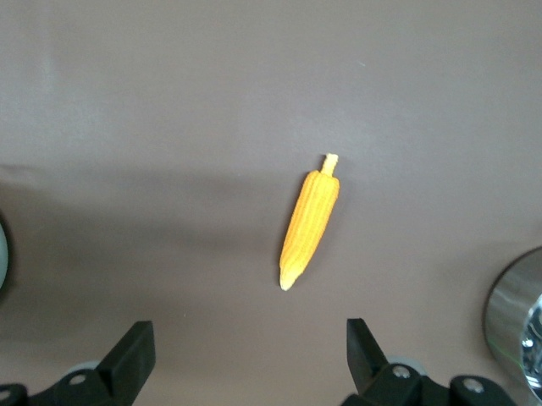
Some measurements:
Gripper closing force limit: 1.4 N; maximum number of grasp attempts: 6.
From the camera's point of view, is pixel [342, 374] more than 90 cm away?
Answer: No
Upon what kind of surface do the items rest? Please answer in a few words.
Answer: A smooth, plain greyish surface.
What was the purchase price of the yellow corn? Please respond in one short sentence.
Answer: The price of the corn cannot be determined from the photo.
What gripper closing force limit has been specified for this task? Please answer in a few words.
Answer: 1.4 N.
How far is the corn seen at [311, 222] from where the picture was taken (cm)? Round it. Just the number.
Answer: 45
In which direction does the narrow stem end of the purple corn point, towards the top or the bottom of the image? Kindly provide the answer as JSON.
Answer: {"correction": "The corn is yellow, not purple.", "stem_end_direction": "top"}
